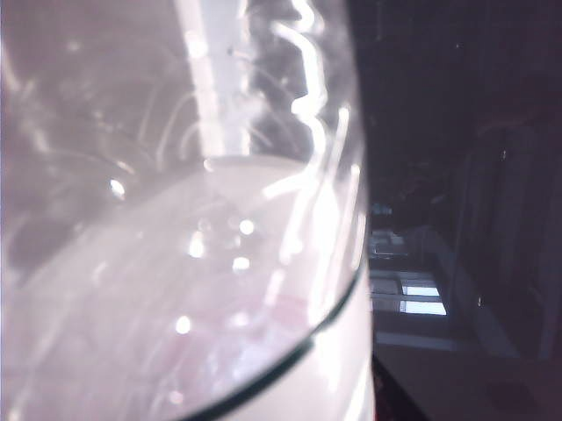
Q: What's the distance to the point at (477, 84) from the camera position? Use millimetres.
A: Roughly 375 millimetres.
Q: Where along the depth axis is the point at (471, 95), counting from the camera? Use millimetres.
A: Roughly 377 millimetres.
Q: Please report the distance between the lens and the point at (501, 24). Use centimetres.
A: Roughly 35.9 centimetres.
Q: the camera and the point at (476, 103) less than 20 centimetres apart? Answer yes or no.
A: No.
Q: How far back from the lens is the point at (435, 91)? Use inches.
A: Roughly 15.2 inches.
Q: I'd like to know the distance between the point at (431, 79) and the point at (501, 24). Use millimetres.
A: Roughly 73 millimetres.
